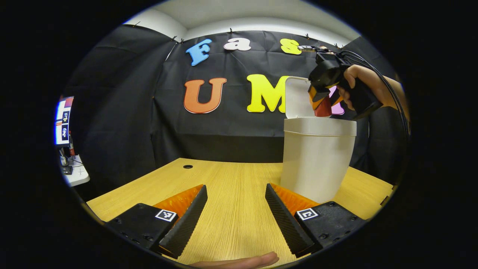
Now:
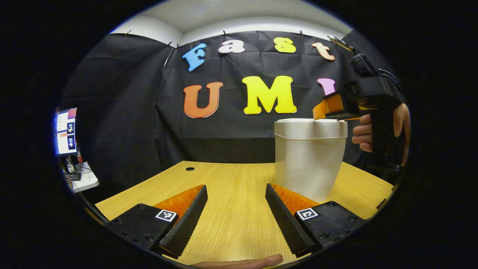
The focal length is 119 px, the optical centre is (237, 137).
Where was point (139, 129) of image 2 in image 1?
[135, 122]
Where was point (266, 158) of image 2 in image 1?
[268, 158]
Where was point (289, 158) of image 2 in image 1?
[303, 155]
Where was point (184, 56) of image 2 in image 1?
[188, 50]
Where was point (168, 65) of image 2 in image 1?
[171, 58]
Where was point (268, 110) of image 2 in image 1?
[271, 109]
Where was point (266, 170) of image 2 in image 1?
[268, 170]
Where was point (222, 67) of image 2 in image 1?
[227, 64]
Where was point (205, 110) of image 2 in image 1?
[207, 105]
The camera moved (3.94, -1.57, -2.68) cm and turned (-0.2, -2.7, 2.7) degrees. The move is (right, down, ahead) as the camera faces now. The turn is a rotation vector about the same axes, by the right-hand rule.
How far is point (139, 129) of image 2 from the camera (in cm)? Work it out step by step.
In image 1: (135, 122)
Lens distortion: too large to triangulate
Depth ≈ 60.1 cm
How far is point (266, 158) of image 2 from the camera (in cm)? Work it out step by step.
In image 1: (268, 158)
Lens distortion: small
With the camera's turn undone = (268, 158) rotated by (0.2, 2.7, -2.7) degrees = (275, 156)
Shift in x = 275 − 266 = 9 px, too small to triangulate
Depth ≈ 71.1 cm
